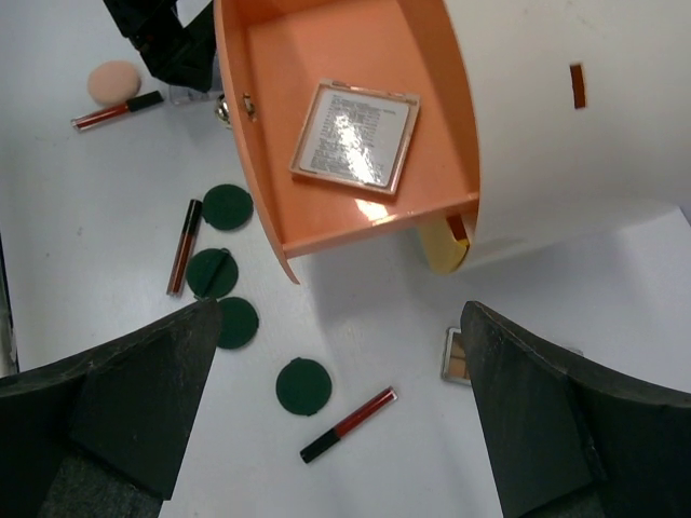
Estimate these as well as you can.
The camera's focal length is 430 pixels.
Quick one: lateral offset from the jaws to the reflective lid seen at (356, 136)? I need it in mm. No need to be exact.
6 mm to the right
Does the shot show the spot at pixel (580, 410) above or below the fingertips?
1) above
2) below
2) below
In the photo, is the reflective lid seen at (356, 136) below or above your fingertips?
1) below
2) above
2) above
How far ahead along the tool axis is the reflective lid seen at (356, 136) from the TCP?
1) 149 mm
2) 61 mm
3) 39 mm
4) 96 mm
1) 149 mm
